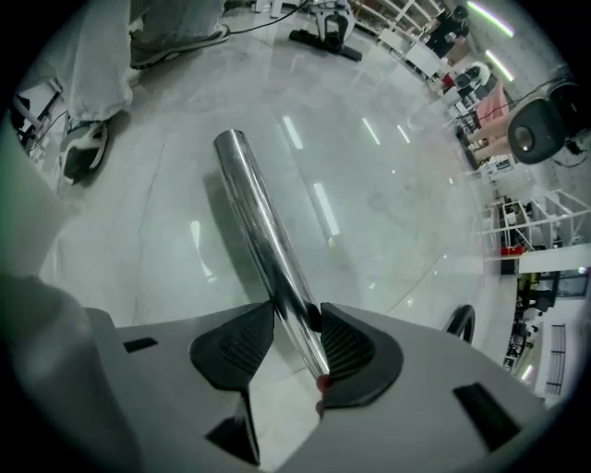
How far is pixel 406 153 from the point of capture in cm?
20.8

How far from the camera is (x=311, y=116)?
6.78 inches

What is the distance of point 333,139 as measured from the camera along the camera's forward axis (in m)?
0.176

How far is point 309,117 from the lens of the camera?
0.171 meters

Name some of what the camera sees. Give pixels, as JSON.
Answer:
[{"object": "wand", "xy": [259, 222]}]

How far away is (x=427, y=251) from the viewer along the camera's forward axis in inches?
7.89

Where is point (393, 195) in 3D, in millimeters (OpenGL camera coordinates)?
(152, 62, -191)

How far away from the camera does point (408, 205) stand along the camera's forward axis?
19.8 cm

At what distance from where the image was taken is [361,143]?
18.7 centimetres

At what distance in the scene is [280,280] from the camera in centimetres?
10.1
